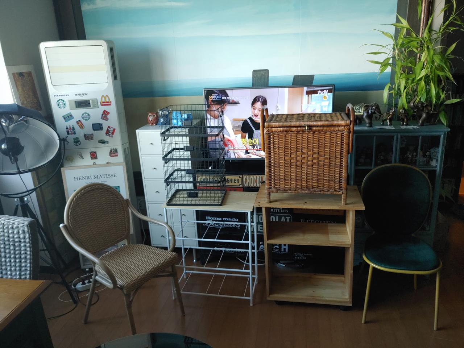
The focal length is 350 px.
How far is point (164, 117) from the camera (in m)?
2.80
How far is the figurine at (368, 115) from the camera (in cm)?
248.2
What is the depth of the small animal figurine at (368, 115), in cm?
248.2
